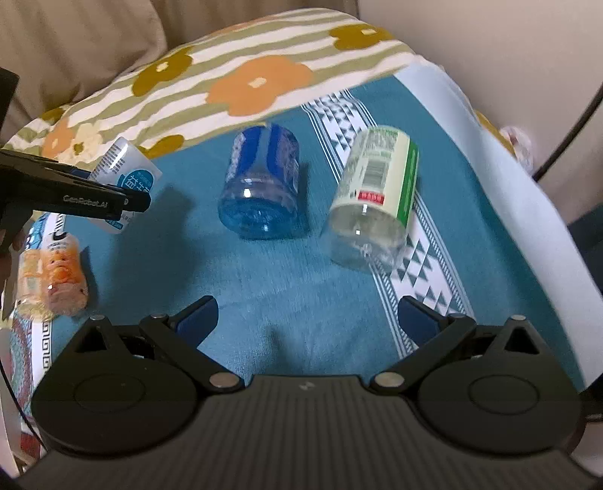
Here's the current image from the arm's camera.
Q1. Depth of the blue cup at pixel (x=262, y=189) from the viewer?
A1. 8 inches

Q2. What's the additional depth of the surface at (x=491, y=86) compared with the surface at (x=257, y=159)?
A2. 15 inches

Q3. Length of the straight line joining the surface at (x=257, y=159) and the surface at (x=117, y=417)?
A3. 8 inches

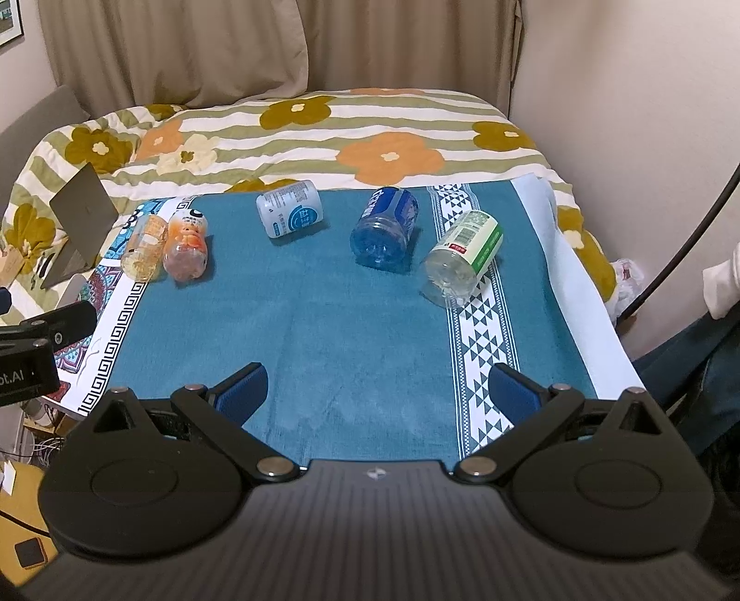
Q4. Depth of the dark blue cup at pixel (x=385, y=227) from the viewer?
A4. 15 inches

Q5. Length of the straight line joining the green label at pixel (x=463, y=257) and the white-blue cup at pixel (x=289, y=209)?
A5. 9 inches

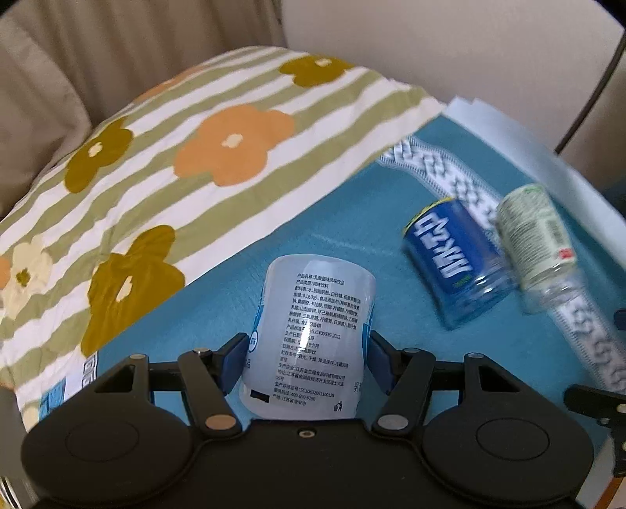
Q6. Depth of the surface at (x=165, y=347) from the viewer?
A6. 9 inches

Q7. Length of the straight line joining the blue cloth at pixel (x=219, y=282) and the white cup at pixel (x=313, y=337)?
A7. 6 inches

